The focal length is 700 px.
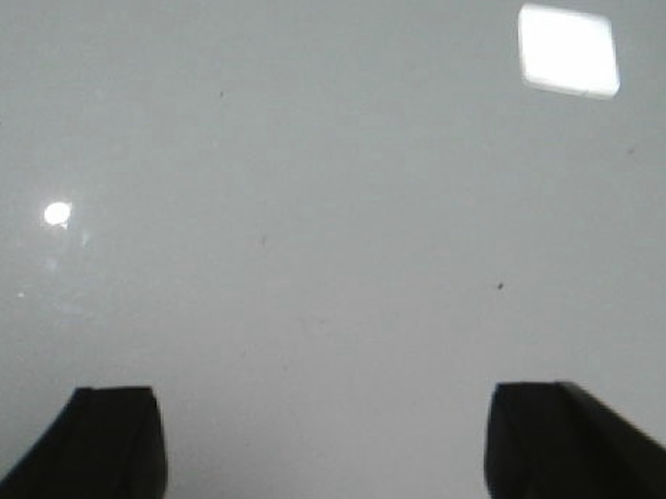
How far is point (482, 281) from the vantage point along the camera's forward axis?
44.2 centimetres

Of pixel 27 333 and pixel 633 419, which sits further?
pixel 633 419

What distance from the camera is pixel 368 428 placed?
38.2cm

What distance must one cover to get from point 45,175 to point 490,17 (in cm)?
36.0

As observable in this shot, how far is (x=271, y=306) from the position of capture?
40.6 cm

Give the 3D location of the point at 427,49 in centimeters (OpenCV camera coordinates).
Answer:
(7.1, -15.1, 53.8)

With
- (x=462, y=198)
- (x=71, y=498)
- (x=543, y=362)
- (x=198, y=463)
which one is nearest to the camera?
(x=71, y=498)

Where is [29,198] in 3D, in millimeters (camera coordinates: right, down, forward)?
(-179, -30, 413)

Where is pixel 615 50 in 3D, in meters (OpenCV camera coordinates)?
(0.224, -0.158, 0.575)

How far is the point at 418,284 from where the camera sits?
0.433m

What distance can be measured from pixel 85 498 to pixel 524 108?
0.491 metres

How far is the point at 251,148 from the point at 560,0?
0.309m

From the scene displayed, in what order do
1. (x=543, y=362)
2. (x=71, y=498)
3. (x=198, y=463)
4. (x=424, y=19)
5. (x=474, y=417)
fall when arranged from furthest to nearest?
(x=424, y=19) > (x=543, y=362) > (x=474, y=417) > (x=198, y=463) > (x=71, y=498)

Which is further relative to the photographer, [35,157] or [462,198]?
[462,198]

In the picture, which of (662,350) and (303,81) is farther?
(303,81)

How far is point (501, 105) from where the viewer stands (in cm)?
52.2

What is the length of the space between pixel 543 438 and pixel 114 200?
0.367 m

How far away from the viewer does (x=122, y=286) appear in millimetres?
396

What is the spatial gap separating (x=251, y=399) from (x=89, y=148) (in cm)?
19.0

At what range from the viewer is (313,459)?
0.368 m

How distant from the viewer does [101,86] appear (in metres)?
0.464

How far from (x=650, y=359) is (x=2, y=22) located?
0.473 meters

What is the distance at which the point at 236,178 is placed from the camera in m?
0.446
